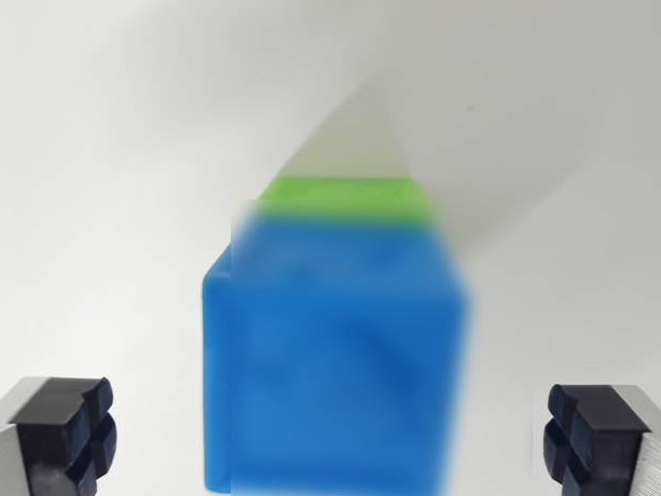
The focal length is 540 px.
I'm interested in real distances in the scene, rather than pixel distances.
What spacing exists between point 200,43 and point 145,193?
5.9 cm

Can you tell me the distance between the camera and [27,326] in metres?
0.229

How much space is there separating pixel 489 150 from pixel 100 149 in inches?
5.69

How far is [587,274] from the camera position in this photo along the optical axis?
0.707 ft

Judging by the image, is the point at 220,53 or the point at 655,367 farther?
the point at 655,367

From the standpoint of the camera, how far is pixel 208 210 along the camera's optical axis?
212 mm

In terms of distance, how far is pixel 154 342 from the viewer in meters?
0.229

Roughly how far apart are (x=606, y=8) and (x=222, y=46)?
13.4 cm

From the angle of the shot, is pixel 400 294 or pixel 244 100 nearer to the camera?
pixel 400 294

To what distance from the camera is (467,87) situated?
0.197 meters

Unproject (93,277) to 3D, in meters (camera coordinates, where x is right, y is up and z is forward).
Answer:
(-0.095, -0.012, 0.222)

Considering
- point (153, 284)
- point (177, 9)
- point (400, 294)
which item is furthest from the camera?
point (153, 284)

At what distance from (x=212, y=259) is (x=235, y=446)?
0.351ft

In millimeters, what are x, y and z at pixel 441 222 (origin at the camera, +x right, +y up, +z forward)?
(43, 10, 211)

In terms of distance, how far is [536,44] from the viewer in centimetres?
19.2

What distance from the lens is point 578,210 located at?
0.208 metres

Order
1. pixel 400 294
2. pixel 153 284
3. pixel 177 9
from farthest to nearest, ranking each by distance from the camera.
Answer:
pixel 153 284 → pixel 177 9 → pixel 400 294

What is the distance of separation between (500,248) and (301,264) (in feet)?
0.382

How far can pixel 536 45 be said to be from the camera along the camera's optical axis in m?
0.192

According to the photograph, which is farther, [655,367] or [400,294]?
[655,367]

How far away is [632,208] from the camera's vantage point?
0.208 m

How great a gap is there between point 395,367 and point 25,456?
0.227 ft

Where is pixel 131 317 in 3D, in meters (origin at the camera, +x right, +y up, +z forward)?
(-0.082, -0.029, 0.227)
